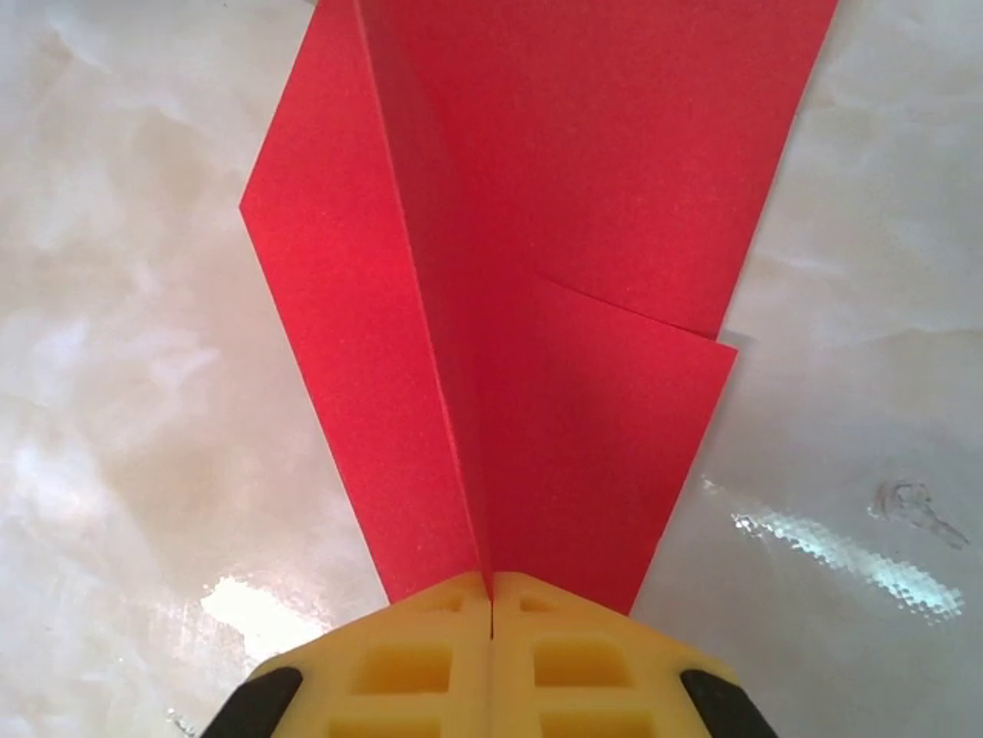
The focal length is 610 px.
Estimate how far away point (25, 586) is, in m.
0.121
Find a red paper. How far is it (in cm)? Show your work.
Position in the image: (503, 200)
Endpoints: (246, 195), (716, 329)
Size in the image = √((716 - 246)² + (329 - 195)²) = 489 px
Physical size ≈ 9.2 cm
Distance from the camera = focal length · physical size / size in the image = 610 · 9.2 / 489 = 11.5 cm
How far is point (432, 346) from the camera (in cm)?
10.8
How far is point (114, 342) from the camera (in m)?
0.122
